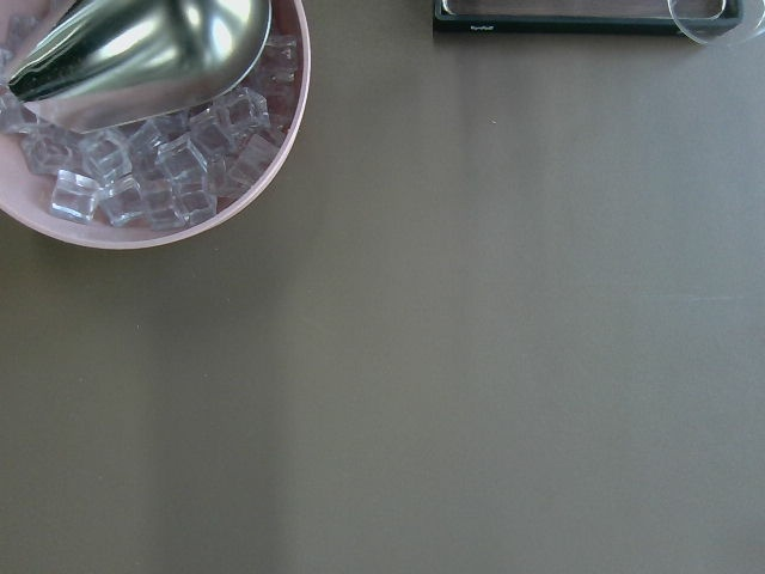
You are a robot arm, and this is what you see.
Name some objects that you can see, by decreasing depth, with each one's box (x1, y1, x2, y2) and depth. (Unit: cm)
1. clear ice cube: [140, 181, 186, 231], 33.3 cm
2. clear ice cube: [99, 176, 146, 227], 33.2 cm
3. clear ice cube: [172, 181, 218, 226], 33.2 cm
4. clear ice cube: [206, 158, 249, 199], 32.7 cm
5. clear ice cube: [157, 134, 207, 181], 32.7 cm
6. clear ice cube: [22, 126, 80, 176], 32.5 cm
7. clear ice cube: [190, 108, 233, 159], 32.4 cm
8. clear ice cube: [152, 110, 189, 142], 32.3 cm
9. clear ice cube: [79, 128, 133, 183], 32.3 cm
10. clear ice cube: [50, 170, 100, 224], 32.2 cm
11. clear ice cube: [215, 87, 270, 144], 32.1 cm
12. clear ice cube: [0, 91, 42, 134], 32.0 cm
13. clear ice cube: [228, 134, 279, 187], 31.7 cm
14. clear ice cube: [6, 14, 41, 51], 31.4 cm
15. clear ice cube: [259, 33, 299, 73], 31.3 cm
16. clear ice cube: [0, 45, 14, 85], 31.1 cm
17. pink bowl: [0, 0, 311, 250], 31.0 cm
18. metal ice scoop: [8, 0, 271, 132], 28.4 cm

